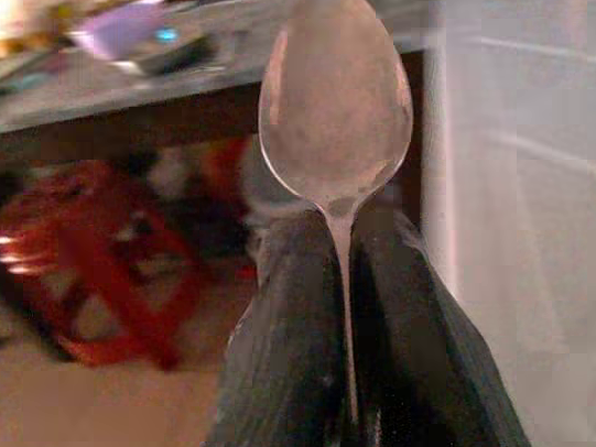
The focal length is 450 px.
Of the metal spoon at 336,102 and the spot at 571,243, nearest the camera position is the metal spoon at 336,102.
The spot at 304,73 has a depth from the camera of 117 mm.
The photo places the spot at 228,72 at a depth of 507 mm.
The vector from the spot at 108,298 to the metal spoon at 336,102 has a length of 961 mm.
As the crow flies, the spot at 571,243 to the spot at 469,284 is 47 mm.
